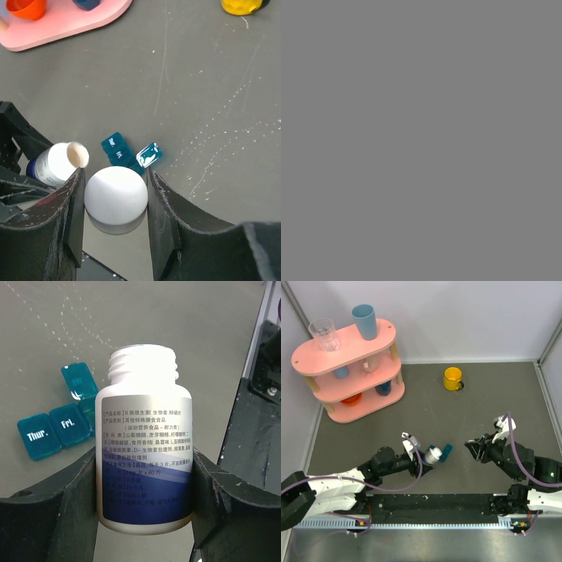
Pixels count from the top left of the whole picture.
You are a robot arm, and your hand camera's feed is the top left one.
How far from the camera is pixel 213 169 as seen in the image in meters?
0.366

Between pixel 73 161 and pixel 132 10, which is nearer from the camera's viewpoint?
pixel 73 161

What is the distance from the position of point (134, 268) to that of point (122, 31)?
1.604ft

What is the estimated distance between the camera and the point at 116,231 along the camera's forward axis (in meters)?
0.127

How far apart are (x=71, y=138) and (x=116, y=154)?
0.398 ft

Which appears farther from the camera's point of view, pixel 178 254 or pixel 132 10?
pixel 132 10

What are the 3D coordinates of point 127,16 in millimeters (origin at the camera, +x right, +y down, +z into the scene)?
(-32, -298, 548)

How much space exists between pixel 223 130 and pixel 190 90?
0.320 feet

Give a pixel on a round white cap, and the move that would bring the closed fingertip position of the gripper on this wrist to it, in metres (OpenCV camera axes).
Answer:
[115, 186], offset (-0.001, 0.006, -0.013)

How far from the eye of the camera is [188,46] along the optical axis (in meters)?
0.468

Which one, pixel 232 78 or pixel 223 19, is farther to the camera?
pixel 223 19

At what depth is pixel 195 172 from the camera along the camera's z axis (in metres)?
0.370

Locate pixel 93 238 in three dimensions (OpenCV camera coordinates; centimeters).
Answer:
(-7.8, 16.2, 37.2)

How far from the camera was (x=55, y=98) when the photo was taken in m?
0.511

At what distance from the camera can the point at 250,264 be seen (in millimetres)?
35

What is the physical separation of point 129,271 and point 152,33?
46.4 cm

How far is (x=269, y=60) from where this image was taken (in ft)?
1.349

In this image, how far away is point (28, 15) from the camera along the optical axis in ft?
1.819
